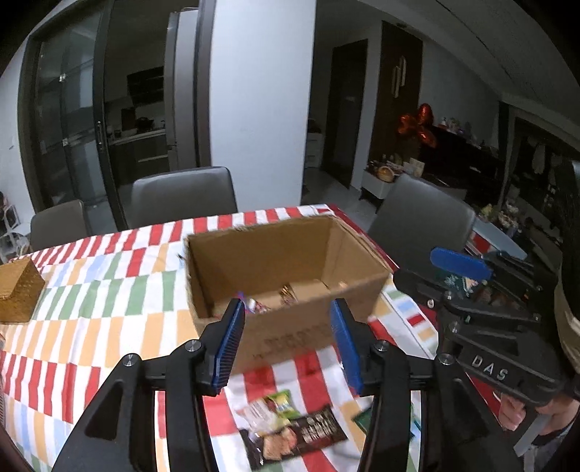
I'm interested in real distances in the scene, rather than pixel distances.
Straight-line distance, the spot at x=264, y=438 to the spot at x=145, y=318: 284 millimeters.
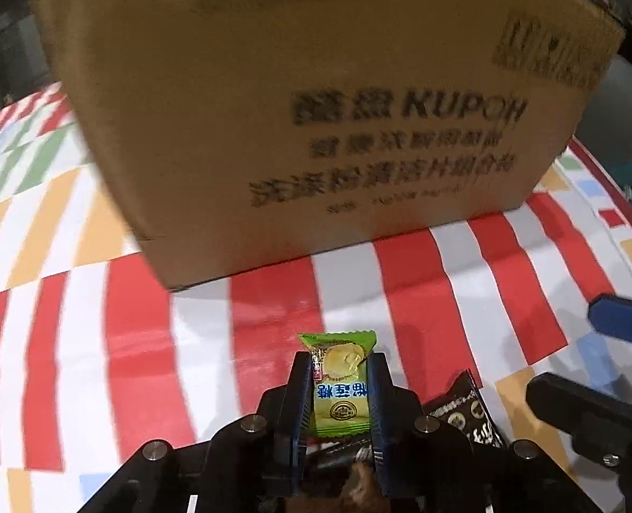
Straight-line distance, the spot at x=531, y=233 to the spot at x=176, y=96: 218 millimeters.
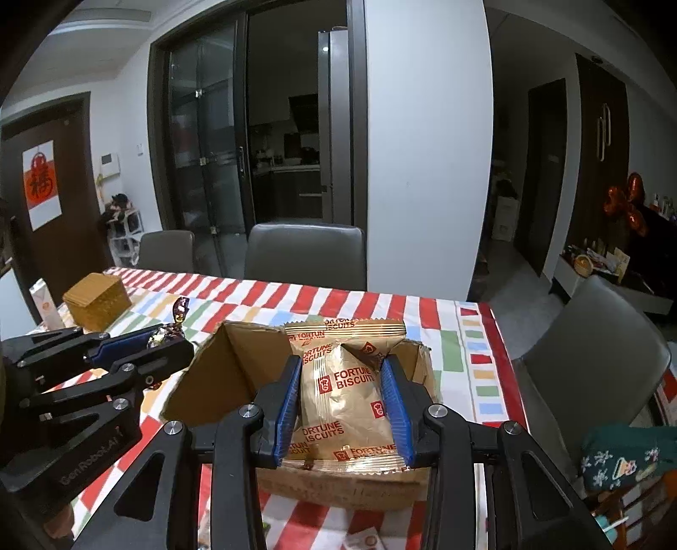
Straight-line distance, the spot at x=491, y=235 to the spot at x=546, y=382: 2924 millimeters.
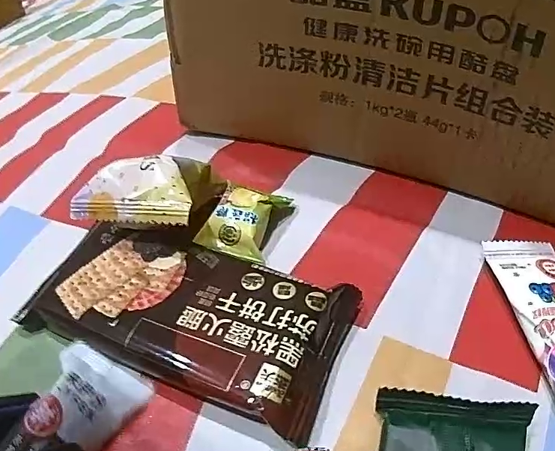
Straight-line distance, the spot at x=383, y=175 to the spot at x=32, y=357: 178 millimeters.
